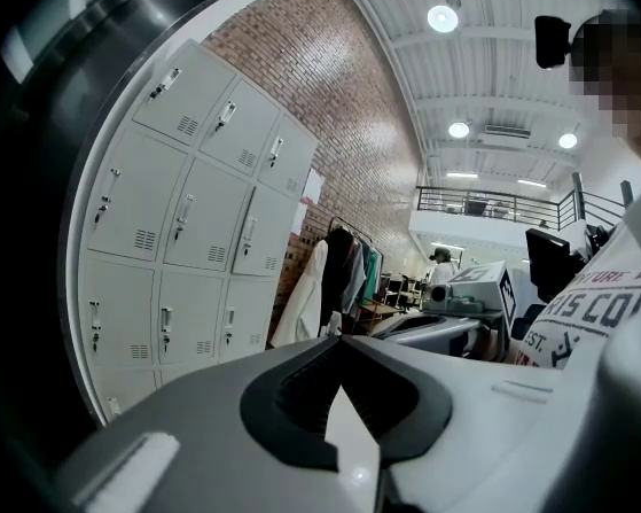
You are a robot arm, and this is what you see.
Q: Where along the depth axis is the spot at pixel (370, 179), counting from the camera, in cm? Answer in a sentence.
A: The camera is separated from the spot at pixel (370, 179) by 267.7 centimeters.
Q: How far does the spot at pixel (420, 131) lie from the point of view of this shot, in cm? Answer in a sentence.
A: The spot at pixel (420, 131) appears at a camera distance of 460.6 centimeters.
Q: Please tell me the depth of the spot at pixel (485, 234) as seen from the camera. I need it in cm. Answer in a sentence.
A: The spot at pixel (485, 234) lies at roughly 408.2 centimeters from the camera.
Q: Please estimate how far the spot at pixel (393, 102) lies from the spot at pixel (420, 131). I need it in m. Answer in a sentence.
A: The real-world distance between the spot at pixel (393, 102) and the spot at pixel (420, 131) is approximately 2.449 meters.
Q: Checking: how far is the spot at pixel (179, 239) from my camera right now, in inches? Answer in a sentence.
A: The range from the camera to the spot at pixel (179, 239) is 22.9 inches.
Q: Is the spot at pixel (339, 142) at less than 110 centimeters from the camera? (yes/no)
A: no
